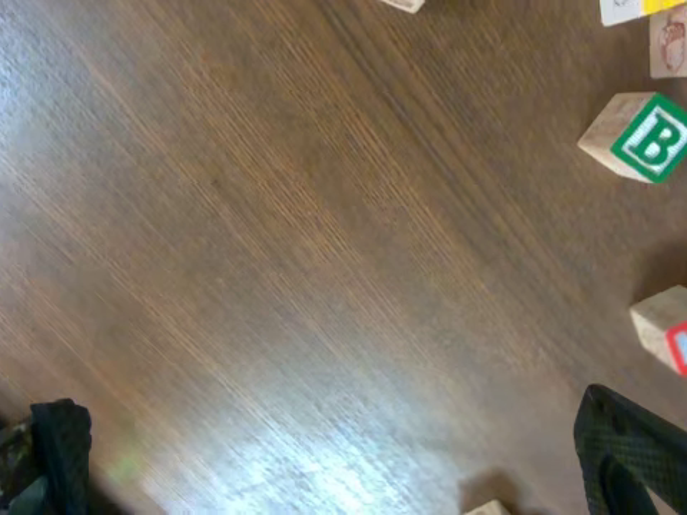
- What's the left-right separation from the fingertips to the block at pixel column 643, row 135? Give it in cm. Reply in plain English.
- Measured left/right from the fingertips, the block at pixel column 643, row 135 sits 14.7 centimeters right.
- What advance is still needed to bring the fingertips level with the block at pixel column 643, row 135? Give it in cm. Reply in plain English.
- Moving straight along its axis, the tool tip reaches the level of the block at pixel column 643, row 135 after 14.0 centimeters.
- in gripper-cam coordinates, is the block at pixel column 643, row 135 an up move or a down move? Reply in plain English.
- To face the block at pixel column 643, row 135 head-on, the arm should shift in its camera frame up.
